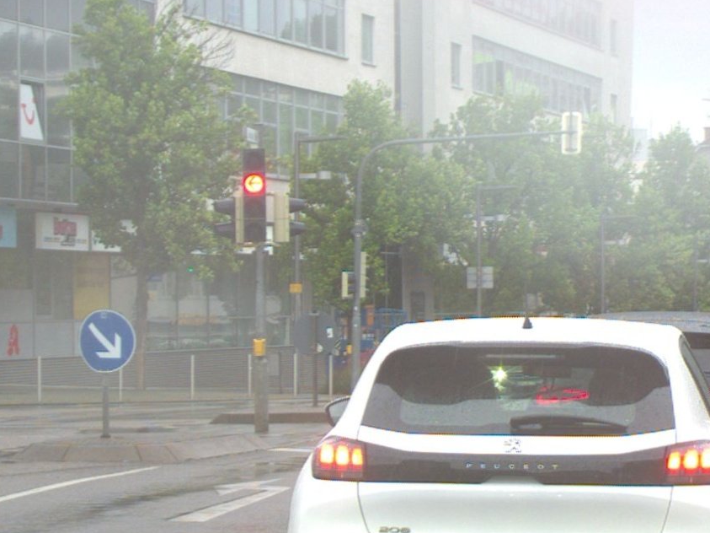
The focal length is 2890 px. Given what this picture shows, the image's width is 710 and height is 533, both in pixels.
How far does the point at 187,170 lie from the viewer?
68.9 meters

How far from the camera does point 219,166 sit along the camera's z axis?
226 feet

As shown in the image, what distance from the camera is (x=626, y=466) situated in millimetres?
9778

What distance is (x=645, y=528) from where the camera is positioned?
9.87 meters

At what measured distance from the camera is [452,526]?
9.92 metres

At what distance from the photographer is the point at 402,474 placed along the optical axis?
10.0 metres

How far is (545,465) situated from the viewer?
9.84m

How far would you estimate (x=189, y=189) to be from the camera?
68703 mm

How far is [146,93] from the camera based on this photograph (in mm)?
68636
